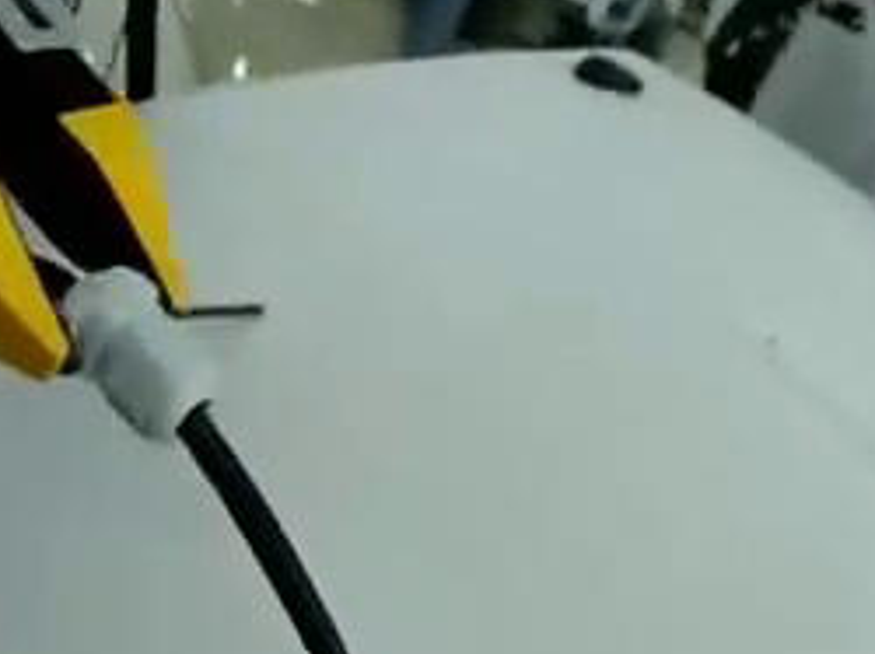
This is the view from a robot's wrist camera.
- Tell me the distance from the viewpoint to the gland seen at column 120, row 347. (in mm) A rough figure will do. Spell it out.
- one hundred eighteen millimetres
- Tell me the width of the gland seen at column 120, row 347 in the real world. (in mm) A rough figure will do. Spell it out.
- seventeen millimetres
